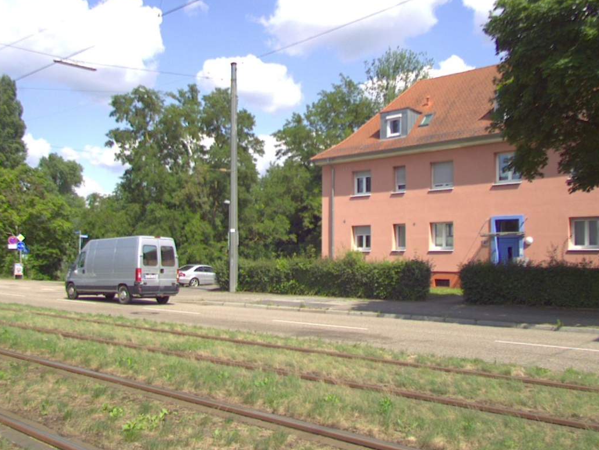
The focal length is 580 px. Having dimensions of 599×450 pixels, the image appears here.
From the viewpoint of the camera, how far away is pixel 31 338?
29.7ft

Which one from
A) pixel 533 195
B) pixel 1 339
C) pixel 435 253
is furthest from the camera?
pixel 435 253

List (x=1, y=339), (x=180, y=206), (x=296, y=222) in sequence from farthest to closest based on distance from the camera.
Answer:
(x=296, y=222) → (x=180, y=206) → (x=1, y=339)

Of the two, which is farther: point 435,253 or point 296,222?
point 296,222

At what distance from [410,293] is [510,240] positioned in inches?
287

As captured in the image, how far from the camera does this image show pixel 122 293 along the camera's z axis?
20.9m

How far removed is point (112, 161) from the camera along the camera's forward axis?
179 ft

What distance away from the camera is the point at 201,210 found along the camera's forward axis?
6000cm

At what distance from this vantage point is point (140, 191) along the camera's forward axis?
48.7 metres

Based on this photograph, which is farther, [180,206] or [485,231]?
[180,206]

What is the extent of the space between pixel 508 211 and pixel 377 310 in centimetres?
1088

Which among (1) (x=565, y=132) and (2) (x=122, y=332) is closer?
(2) (x=122, y=332)

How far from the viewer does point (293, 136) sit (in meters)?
55.9

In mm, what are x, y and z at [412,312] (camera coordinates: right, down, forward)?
(3381, 2563, 17486)

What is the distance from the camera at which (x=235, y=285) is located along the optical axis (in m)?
27.1

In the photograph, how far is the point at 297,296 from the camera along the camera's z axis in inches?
955

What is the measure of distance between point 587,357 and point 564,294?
994 cm

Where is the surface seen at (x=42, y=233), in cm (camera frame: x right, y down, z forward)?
(-2176, 71, 4795)

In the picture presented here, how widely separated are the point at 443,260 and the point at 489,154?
511 cm

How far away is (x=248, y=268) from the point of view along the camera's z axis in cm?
2660

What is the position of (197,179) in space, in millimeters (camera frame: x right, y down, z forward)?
(-8486, -3643, 47878)

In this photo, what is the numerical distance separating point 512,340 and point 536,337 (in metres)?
1.09

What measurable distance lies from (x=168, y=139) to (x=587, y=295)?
37.5 metres
